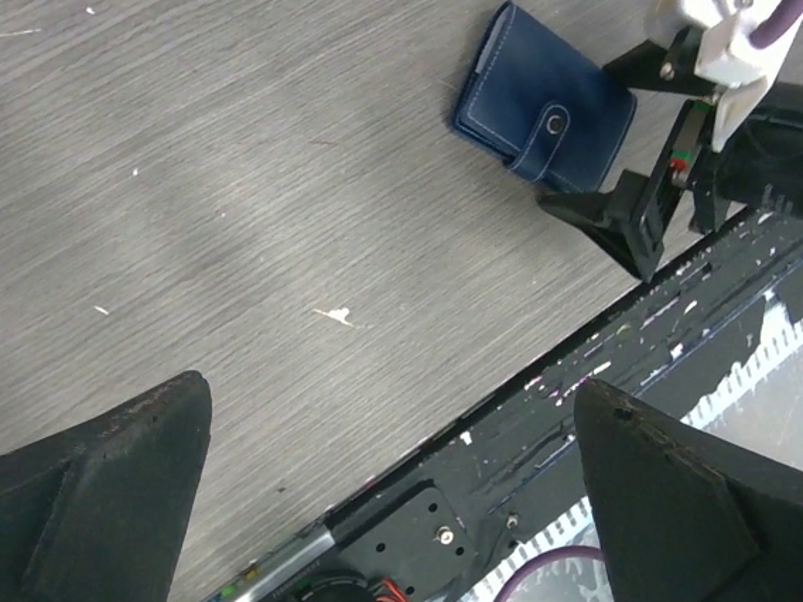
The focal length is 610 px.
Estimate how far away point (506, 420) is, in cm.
39.9
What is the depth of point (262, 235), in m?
0.320
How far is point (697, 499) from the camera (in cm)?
8.7
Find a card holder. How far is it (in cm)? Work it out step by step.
Position in the image: (543, 109)
Edge pixels: (503, 162), (580, 54)
Span in the image = √((580 − 503)² + (162 − 54)²) = 133 px
True span ≈ 7.7 cm
Depth = focal length × true span / span in the image = 610 × 7.7 / 133 = 35.3 cm
